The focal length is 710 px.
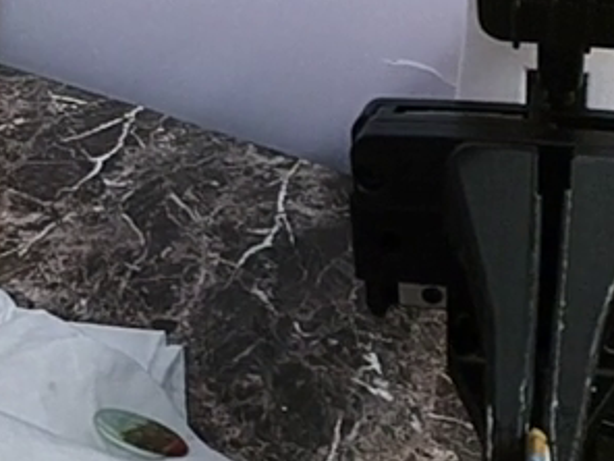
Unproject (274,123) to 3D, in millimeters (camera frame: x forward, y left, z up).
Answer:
(739, 34, 111)

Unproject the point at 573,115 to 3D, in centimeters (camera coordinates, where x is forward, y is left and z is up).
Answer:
(16.4, -6.4, 2.9)

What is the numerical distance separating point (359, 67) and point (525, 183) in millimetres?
562

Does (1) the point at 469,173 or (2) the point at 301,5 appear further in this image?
(2) the point at 301,5

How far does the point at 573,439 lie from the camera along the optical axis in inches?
4.29

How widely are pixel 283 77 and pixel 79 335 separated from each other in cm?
45.7

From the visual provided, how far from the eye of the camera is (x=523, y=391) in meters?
0.115

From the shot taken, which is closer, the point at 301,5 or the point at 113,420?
the point at 113,420

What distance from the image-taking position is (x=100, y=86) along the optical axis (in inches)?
30.80

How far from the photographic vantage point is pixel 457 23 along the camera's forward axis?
640 millimetres

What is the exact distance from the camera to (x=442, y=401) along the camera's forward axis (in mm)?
437

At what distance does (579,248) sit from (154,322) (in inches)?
13.65

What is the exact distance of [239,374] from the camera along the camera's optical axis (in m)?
0.418

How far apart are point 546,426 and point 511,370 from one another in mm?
12

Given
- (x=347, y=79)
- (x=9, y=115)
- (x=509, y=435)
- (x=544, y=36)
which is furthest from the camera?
(x=347, y=79)

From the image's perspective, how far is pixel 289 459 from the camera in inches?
14.54

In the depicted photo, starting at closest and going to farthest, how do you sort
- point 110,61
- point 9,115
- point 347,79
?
point 9,115, point 347,79, point 110,61

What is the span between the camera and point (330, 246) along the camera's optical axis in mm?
565

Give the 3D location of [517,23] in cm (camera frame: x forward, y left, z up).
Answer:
(13.4, -4.1, 4.2)

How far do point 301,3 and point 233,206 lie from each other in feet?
0.752

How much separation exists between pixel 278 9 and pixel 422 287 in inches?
21.55

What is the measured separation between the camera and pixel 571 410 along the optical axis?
0.111 meters

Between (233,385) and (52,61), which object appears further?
(52,61)
